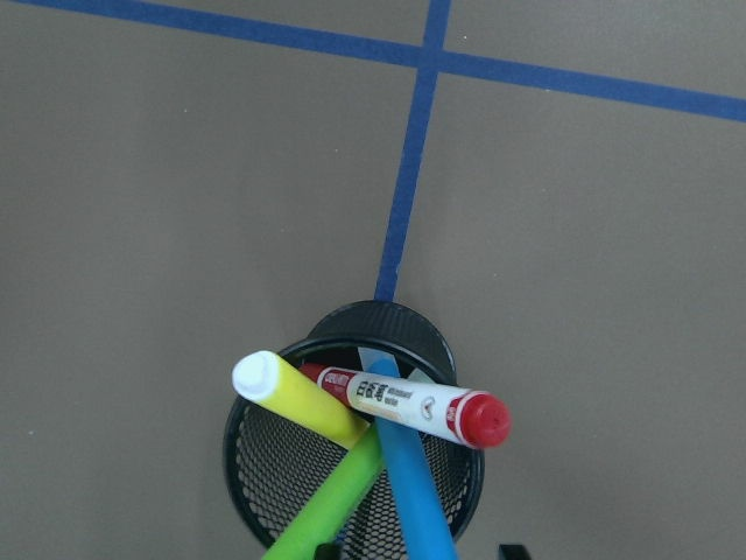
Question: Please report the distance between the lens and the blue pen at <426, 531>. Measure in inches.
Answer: 6.0 in

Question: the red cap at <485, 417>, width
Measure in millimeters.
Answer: 13 mm

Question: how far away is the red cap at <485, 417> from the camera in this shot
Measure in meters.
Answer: 0.144 m

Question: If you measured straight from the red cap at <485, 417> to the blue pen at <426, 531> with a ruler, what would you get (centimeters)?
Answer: 3.8 cm

